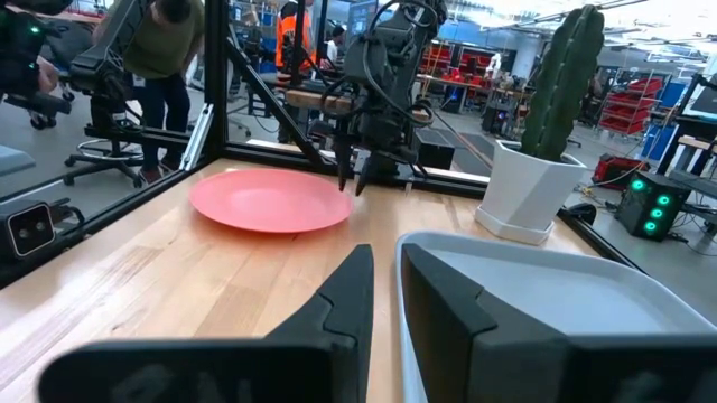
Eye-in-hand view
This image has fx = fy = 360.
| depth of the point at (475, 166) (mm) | 3502 |
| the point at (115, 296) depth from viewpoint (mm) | 344 |
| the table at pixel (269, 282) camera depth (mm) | 402 |
